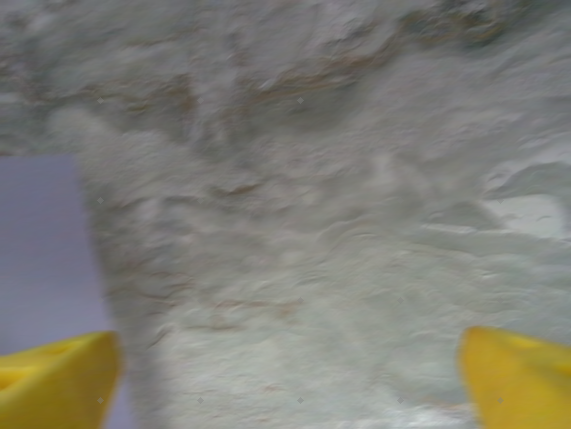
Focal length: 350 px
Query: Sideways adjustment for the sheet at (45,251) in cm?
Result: 15.8 centimeters to the left
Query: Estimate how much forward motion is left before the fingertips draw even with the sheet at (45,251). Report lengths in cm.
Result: 12.4 centimeters
